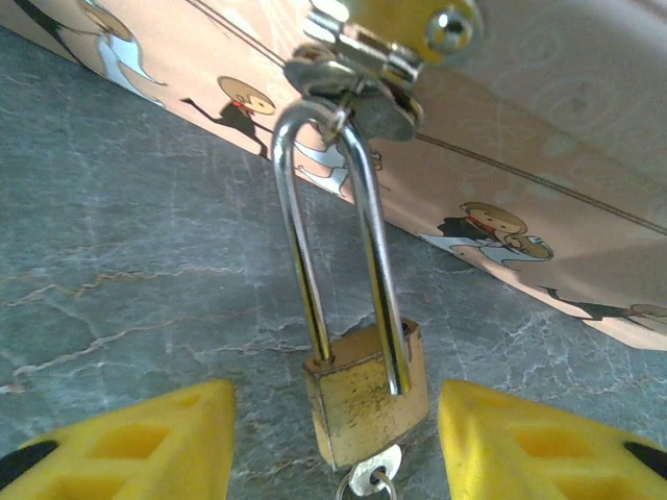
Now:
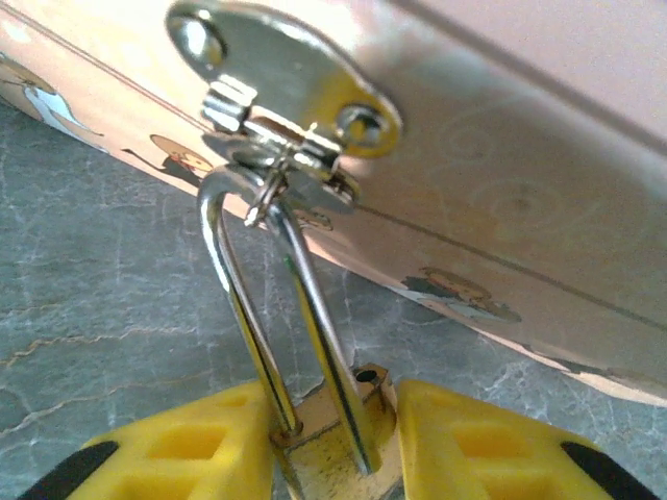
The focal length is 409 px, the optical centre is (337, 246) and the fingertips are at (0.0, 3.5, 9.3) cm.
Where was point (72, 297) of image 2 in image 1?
[132, 237]
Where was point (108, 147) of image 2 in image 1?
[167, 98]
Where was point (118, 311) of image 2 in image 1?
[173, 251]
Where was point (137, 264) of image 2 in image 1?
[189, 208]
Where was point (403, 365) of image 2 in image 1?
[434, 309]
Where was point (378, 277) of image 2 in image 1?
[415, 224]
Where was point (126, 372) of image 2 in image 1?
[181, 306]
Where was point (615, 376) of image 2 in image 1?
[636, 316]
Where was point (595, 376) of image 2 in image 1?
[616, 320]
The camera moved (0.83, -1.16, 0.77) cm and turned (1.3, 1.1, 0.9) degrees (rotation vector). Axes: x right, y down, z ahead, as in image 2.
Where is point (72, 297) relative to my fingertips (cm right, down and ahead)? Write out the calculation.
Same point in image 1: (132, 237)
Lens distortion: small
With the camera's turn undone = (132, 237) rotated by (-1.3, -1.1, -0.9) degrees = (122, 250)
Parallax in x = 122 - 72 = 50 px
Pixels from centre = 122 - 337 = -215 px
Depth = (focal length × move right - pixels from centre × move ahead) / parallax = (409 × 0.83 - (-215) × 0.77) / 50 = (339.47 - (-165.55)) / 50 = 505.02 / 50 = 10.1 cm
Right of the camera = (x - centre x) × depth / focal length = (72 - 337) × 10.1 / 409 = -6.5 cm
Down from the camera = (y - centre y) × depth / focal length = (297 - 246) × 10.1 / 409 = 1.3 cm
Offset = (right, down, depth) - fingertips = (-6.5, 1.3, 10.1) - (0.0, 3.5, 9.3) = (-6.5, -2.2, 0.8) cm
Between the fingers? no
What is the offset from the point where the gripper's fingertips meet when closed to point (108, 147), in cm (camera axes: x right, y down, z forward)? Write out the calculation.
Same point in image 1: (167, 98)
Lens distortion: small
With the camera's turn undone = (167, 98) rotated by (-1.3, -1.1, -0.9) degrees = (157, 110)
Parallax in x = 157 - 108 = 49 px
Pixels from centre = 157 - 337 = -180 px
Depth = (focal length × move right - pixels from centre × move ahead) / parallax = (409 × 0.83 - (-180) × 0.77) / 49 = (339.47 - (-138.6)) / 49 = 478.07 / 49 = 9.8 cm
Right of the camera = (x - centre x) × depth / focal length = (108 - 337) × 9.8 / 409 = -5.5 cm
Down from the camera = (y - centre y) × depth / focal length = (147 - 246) × 9.8 / 409 = -2.4 cm
Offset = (right, down, depth) - fingertips = (-5.5, -2.4, 9.8) - (0.0, 3.5, 9.3) = (-5.5, -5.9, 0.5) cm
Between the fingers? no
